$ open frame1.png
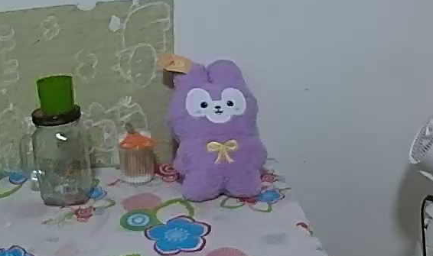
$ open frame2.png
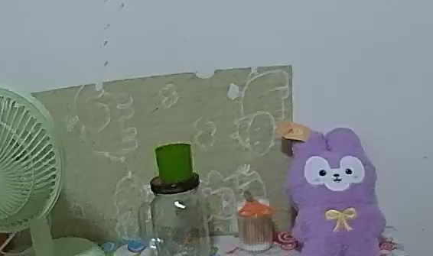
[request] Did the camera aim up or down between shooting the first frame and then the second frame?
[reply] Up
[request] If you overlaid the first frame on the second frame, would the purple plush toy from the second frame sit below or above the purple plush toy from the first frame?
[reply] Below
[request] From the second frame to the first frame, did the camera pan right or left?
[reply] Right
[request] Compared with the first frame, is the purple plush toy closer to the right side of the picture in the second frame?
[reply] Yes
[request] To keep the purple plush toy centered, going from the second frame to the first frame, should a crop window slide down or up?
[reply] Up
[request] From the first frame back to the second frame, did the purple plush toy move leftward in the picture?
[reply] No
